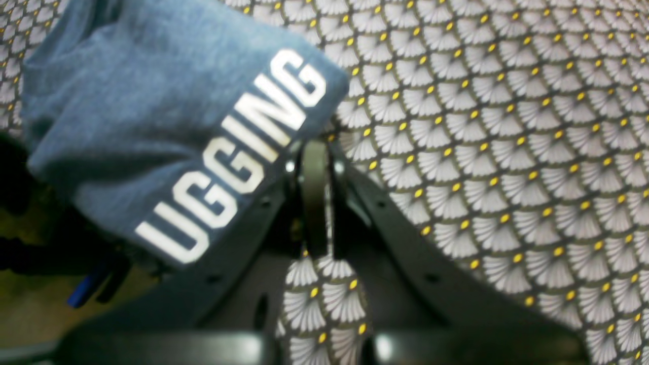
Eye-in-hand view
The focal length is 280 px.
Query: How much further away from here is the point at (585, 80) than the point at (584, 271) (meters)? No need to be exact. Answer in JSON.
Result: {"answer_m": 0.03}
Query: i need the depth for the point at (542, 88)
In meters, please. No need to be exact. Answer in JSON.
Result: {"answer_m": 0.22}
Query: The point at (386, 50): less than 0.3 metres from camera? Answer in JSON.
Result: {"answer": true}
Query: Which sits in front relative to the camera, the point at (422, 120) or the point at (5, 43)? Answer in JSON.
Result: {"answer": "point at (422, 120)"}
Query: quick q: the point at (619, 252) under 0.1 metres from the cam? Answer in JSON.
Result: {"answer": false}
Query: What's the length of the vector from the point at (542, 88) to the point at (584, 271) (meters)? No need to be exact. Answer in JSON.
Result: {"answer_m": 0.14}
